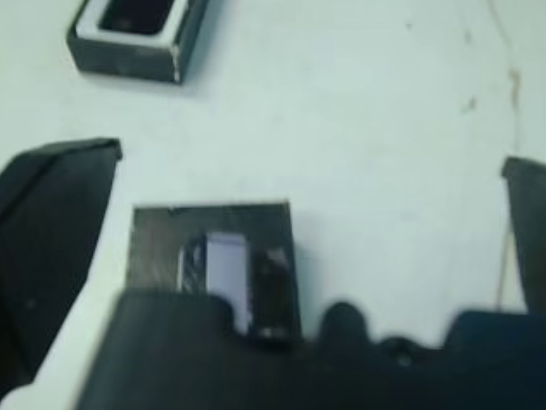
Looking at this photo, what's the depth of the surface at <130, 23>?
25.0 cm.
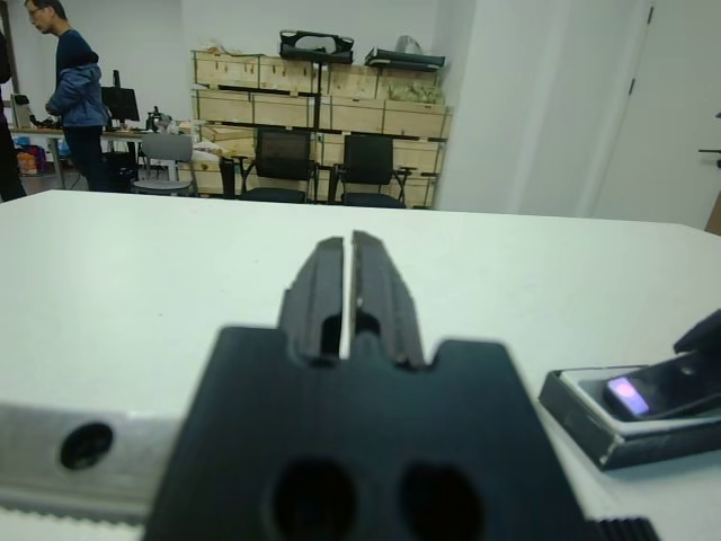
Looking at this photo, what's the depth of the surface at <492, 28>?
262.8 cm.
